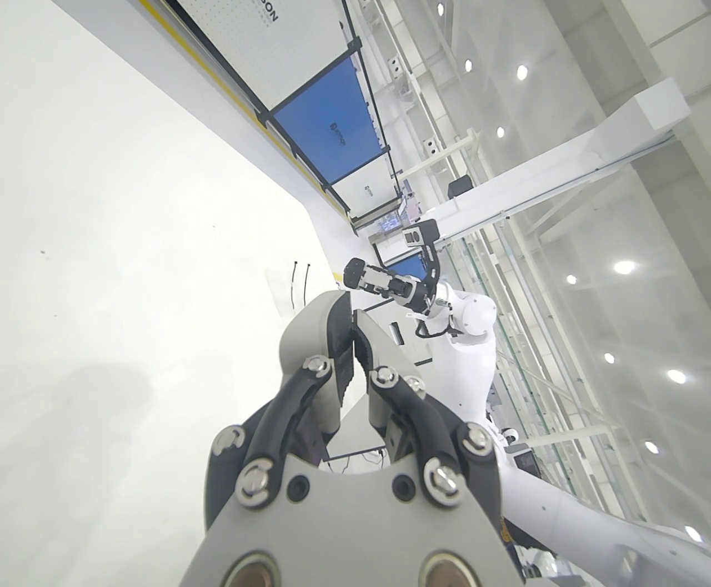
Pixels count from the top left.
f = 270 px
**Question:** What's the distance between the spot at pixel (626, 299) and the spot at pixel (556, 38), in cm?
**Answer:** I get 307.5 cm.

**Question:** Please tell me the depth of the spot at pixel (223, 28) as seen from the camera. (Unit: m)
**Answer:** 1.449 m from the camera.

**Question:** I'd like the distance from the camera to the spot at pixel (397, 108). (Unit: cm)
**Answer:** About 451.3 cm.

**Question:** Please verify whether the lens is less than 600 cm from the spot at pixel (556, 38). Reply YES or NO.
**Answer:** YES

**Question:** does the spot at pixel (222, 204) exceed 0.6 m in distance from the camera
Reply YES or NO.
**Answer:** NO

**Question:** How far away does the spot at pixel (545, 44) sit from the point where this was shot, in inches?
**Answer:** Depth: 105.4 in.

